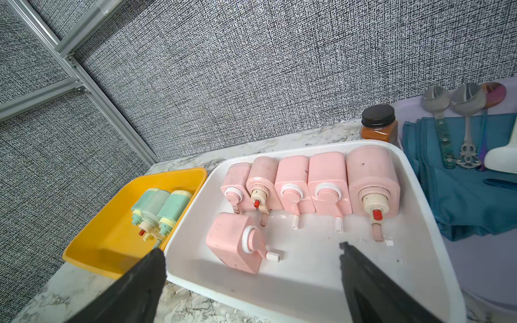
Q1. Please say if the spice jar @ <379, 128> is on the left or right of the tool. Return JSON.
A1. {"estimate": "right"}

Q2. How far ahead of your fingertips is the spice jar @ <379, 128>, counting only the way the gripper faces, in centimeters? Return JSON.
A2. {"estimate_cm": 20.6}

